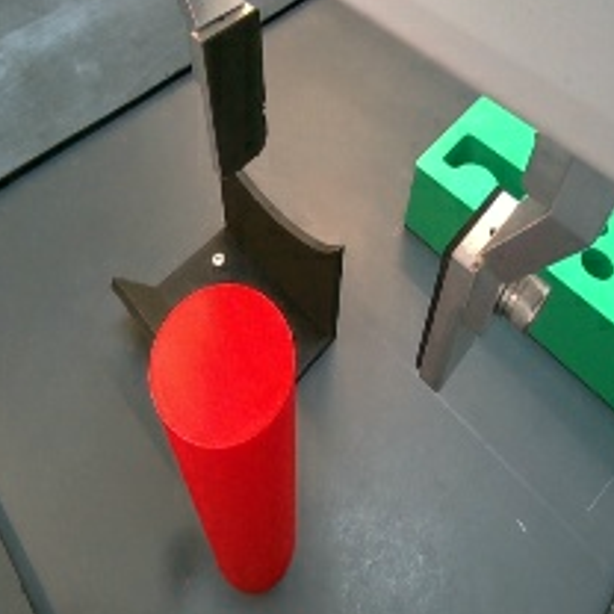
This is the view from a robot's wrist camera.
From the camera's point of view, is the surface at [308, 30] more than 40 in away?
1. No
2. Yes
1.
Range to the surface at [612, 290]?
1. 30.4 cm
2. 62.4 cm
1.
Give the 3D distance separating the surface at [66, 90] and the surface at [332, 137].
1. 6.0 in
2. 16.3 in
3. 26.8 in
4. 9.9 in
4.
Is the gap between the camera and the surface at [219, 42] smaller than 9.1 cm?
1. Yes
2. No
2.
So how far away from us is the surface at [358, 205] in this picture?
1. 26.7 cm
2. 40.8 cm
2.
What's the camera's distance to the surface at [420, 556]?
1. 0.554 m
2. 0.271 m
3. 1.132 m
2.
